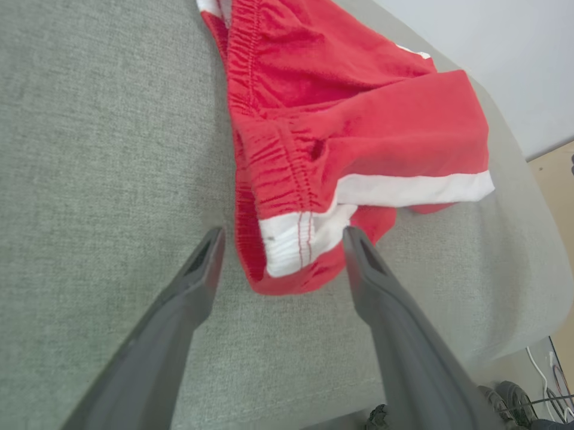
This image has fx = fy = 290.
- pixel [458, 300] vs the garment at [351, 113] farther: Pixel [458, 300]
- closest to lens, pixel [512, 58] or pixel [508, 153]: Pixel [508, 153]
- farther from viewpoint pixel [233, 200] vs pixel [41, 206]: Pixel [233, 200]
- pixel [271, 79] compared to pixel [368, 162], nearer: Pixel [368, 162]
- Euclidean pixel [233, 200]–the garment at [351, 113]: 75 mm
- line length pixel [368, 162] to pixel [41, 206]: 141 mm
